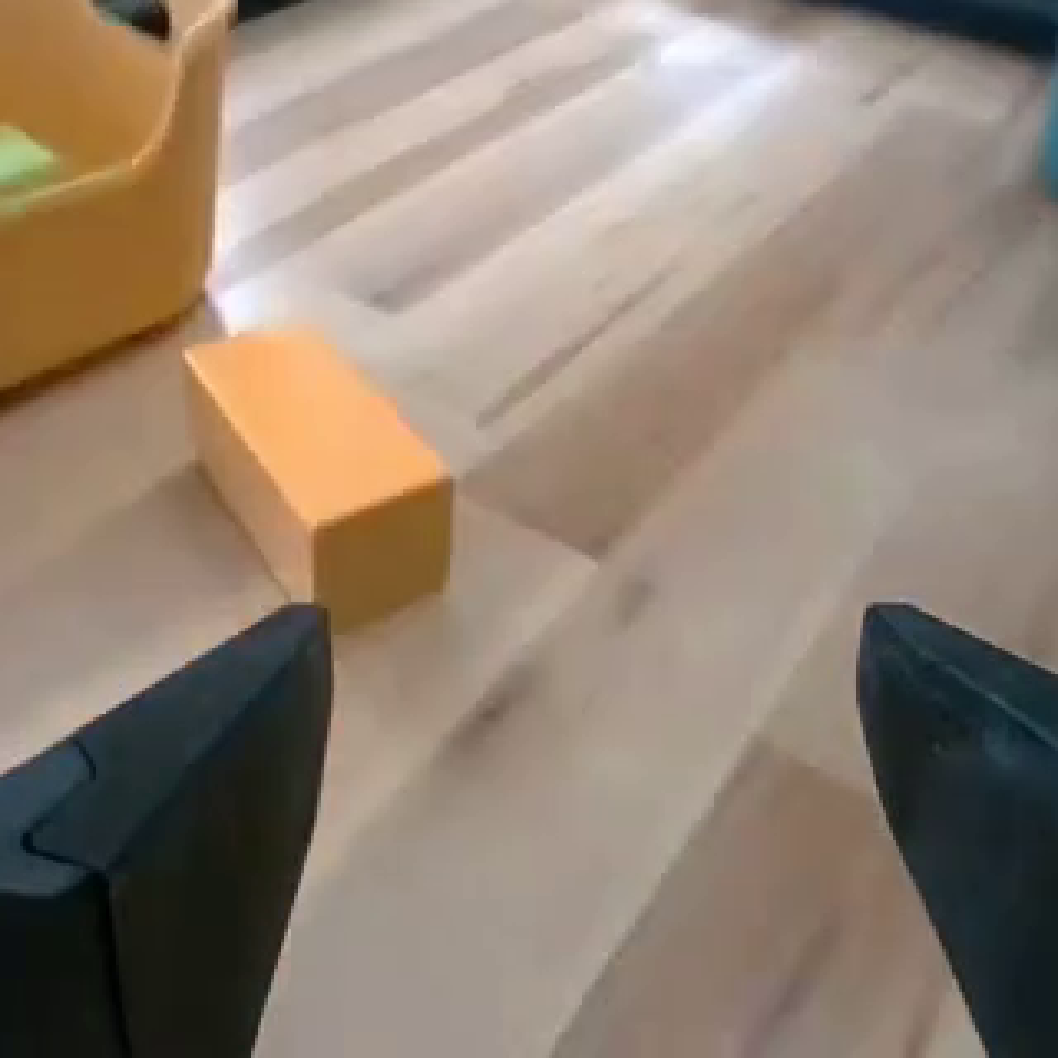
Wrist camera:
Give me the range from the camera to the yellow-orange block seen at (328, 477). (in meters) 0.193 meters
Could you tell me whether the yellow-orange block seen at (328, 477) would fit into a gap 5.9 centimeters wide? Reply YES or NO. YES
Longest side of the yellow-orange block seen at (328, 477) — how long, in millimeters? 65 millimeters
